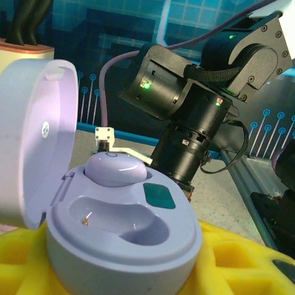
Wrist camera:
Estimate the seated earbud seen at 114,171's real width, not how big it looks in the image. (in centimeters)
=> 1.1 cm.
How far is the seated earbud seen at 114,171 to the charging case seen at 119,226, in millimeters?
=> 18 mm.
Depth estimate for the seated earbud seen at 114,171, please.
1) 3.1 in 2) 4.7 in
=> 1
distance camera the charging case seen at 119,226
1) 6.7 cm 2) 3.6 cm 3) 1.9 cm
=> 1
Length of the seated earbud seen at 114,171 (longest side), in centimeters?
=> 2.0 cm.
